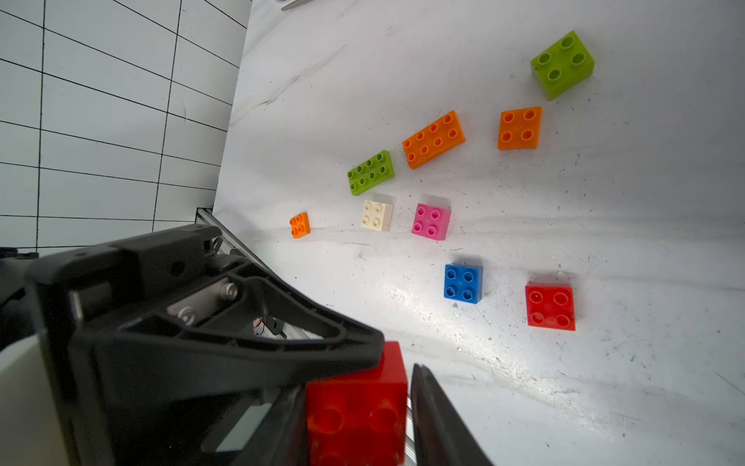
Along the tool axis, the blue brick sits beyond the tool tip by 0.148 metres.
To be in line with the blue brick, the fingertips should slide 0.093 metres right.
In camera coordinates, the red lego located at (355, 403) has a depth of 0.077 metres.
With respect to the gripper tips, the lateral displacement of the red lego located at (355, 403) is 0.003 metres left.
